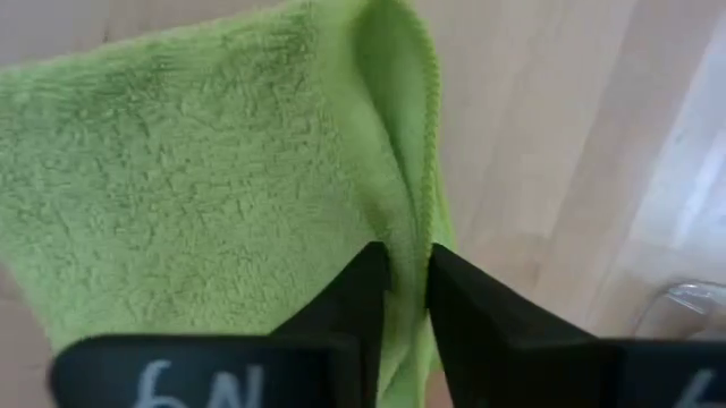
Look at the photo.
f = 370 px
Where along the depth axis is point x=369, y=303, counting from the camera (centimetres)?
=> Approx. 7.5 cm.
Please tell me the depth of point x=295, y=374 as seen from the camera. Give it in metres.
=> Approx. 0.035 m.
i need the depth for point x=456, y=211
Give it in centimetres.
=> Approx. 17.1 cm.
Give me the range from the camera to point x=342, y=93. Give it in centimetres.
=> Approx. 12.6 cm.
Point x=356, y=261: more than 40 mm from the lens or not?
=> Yes.
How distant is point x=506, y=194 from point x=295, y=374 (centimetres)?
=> Approx. 16.1 cm.
